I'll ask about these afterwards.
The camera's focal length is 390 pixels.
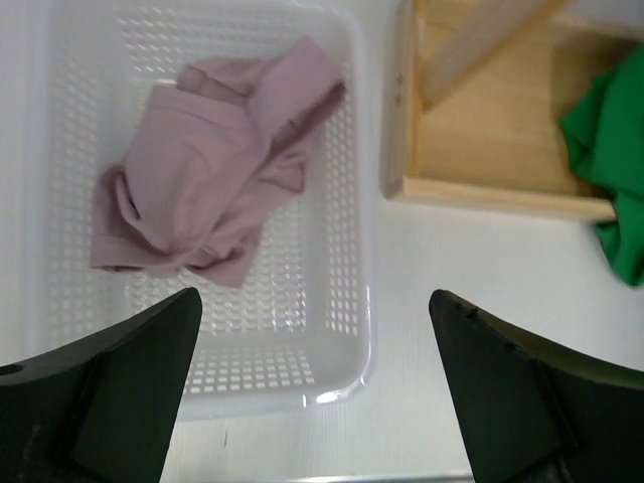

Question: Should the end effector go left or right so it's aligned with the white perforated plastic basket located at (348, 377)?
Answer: right

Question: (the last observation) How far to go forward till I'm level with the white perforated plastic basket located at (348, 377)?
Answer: around 4.5 cm

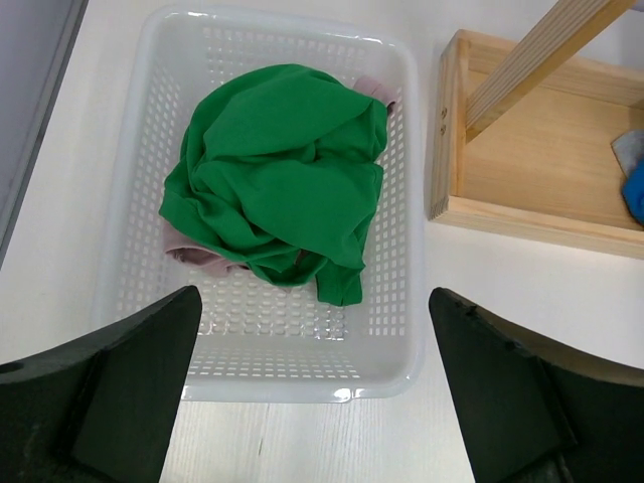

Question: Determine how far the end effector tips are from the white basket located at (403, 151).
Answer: around 26.3 cm

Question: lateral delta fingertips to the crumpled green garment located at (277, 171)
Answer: left: 3.9 cm

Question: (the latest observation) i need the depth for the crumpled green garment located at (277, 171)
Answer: around 33.4 cm

